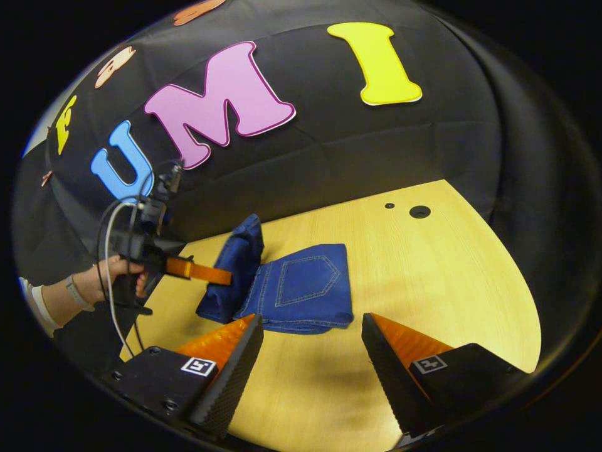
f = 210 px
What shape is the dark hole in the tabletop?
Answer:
Round
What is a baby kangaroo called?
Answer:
A joey
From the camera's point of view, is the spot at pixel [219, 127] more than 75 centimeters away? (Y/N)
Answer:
N.
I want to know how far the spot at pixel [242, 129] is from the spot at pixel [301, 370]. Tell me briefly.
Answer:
About 58.5 centimeters.
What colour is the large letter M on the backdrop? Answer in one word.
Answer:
Pink
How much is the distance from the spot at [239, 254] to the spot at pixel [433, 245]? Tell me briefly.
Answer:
My estimate is 38.7 centimeters.
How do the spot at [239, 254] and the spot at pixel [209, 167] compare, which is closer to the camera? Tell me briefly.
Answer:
The spot at [239, 254] sits closer.
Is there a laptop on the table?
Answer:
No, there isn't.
